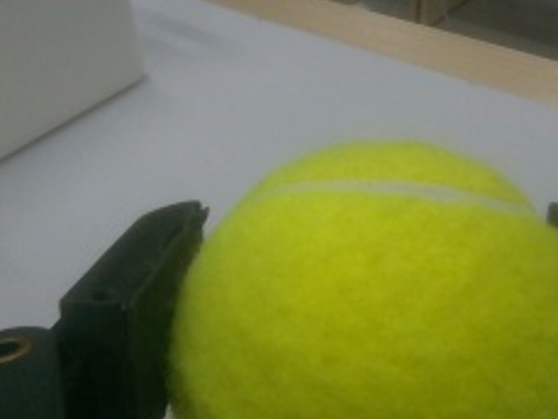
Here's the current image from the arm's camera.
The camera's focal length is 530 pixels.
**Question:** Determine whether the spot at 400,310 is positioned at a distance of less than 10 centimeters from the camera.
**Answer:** yep

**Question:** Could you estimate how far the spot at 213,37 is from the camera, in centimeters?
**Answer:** 44.5 centimeters

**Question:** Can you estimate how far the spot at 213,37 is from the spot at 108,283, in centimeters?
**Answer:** 40.4 centimeters

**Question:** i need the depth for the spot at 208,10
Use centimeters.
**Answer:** 48.2 centimeters

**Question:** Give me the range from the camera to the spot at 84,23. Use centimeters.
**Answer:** 34.6 centimeters

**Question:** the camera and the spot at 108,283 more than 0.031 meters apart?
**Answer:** yep

